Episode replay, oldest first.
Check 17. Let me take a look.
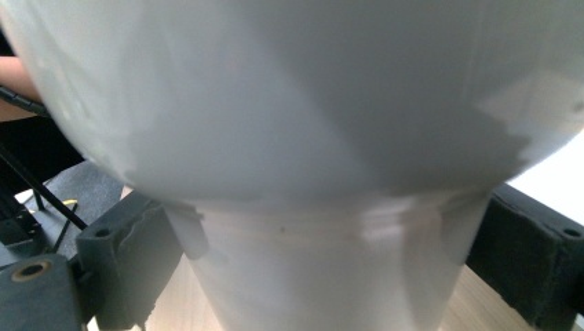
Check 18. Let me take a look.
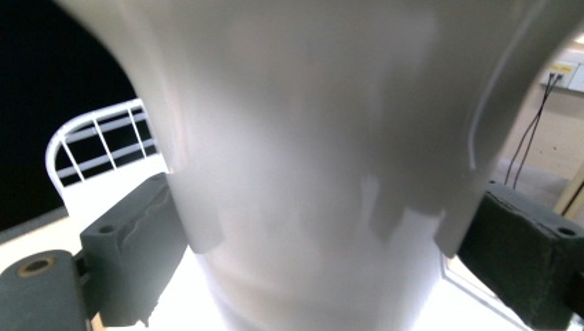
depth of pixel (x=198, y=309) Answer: 34.8 cm
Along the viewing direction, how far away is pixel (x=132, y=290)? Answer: 6.8 cm
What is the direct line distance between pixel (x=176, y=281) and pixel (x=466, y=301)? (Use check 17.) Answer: 17.4 cm
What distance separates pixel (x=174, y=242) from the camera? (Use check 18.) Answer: 8.2 cm
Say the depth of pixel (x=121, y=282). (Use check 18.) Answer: 6.6 cm
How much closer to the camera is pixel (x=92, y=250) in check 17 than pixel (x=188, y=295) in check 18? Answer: 29.9 cm
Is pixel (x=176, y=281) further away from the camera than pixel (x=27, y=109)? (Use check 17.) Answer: no
